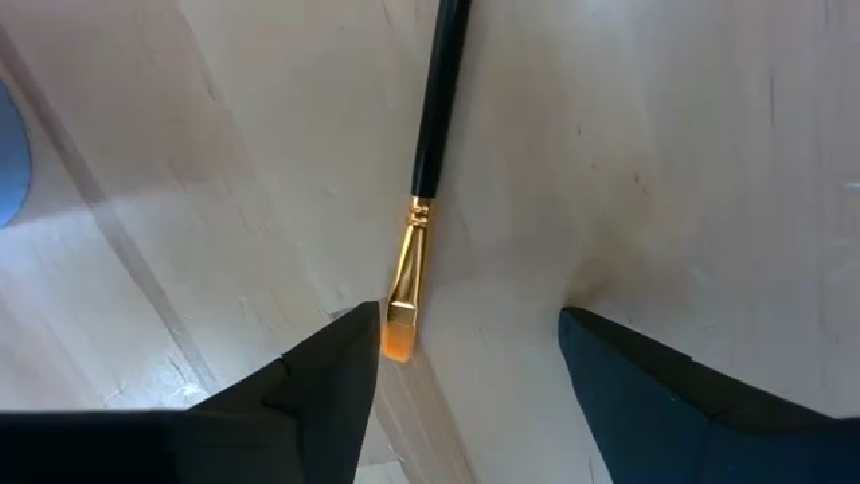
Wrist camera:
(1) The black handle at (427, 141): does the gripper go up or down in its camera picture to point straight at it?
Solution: up
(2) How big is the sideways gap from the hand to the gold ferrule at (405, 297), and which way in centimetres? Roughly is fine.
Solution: left 2
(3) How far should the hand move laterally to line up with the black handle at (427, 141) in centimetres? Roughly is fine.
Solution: left 1
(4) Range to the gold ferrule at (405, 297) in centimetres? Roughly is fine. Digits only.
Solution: 11
